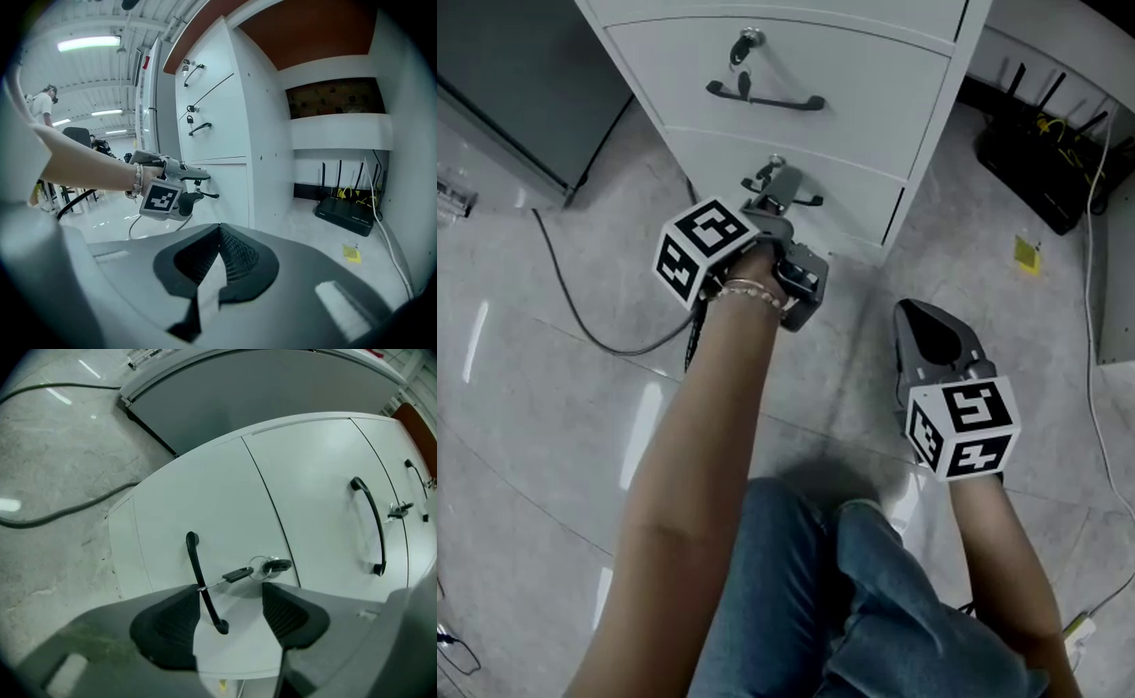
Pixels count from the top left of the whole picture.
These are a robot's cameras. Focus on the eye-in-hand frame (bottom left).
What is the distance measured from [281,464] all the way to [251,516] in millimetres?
64

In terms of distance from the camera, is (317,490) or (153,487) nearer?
(317,490)

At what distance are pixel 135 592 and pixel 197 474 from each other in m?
0.19

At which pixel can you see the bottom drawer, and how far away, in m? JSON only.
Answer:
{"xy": [178, 503], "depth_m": 0.131}

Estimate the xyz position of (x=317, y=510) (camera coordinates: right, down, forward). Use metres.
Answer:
(0.093, -0.013, 0.088)

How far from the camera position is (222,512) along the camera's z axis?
0.12 meters

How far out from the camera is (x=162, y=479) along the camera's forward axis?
14.4 cm

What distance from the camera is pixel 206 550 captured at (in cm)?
11.5

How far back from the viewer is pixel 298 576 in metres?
0.09

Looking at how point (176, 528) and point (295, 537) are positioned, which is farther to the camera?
point (176, 528)

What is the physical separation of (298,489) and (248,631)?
15.5cm

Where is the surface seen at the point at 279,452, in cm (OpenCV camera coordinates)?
(6.5, -7.7, 10.5)

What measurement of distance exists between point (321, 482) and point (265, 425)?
0.09 m

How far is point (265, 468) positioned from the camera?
0.11 meters

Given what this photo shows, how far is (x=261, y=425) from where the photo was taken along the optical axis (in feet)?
0.37

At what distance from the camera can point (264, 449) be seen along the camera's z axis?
0.11 metres

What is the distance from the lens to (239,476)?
0.11m

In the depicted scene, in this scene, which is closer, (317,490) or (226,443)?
(317,490)
